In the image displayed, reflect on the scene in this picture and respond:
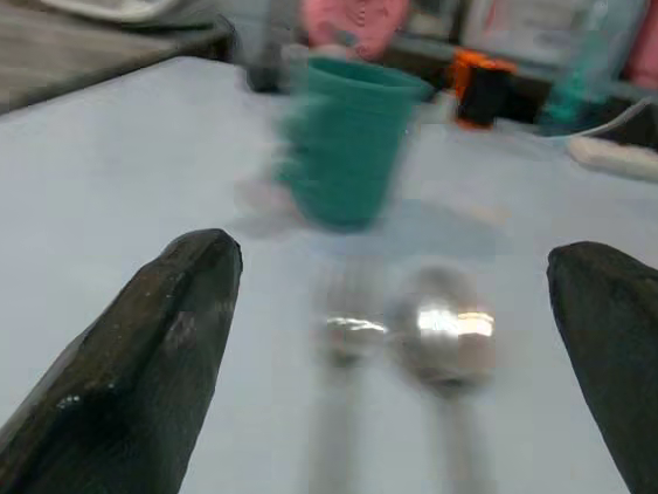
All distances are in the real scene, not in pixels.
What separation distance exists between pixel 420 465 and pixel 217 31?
849 millimetres

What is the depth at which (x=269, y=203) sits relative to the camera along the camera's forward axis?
331mm

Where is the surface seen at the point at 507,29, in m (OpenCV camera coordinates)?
(0.248, -0.301, 0.638)

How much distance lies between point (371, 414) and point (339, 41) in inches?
21.10

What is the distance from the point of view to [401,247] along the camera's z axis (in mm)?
305

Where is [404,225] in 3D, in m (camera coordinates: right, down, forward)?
(0.054, -0.016, 0.336)

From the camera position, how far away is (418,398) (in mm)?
196

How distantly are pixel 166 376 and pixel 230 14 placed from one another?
1014mm

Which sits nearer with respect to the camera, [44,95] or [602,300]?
[602,300]

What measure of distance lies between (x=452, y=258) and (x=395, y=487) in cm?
17.1

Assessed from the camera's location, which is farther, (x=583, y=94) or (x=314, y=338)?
(x=583, y=94)

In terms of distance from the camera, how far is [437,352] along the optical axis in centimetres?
21.9

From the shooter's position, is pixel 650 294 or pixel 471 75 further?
pixel 471 75

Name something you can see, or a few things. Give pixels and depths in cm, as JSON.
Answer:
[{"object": "teal cup", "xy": [346, 142], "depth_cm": 27.0}, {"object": "spoon", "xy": [444, 328], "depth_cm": 23.3}, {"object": "fork", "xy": [343, 333], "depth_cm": 22.3}]

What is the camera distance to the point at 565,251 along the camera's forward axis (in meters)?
0.095

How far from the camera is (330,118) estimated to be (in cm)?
26.4

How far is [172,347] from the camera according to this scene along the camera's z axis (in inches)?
2.62

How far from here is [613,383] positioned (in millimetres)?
77
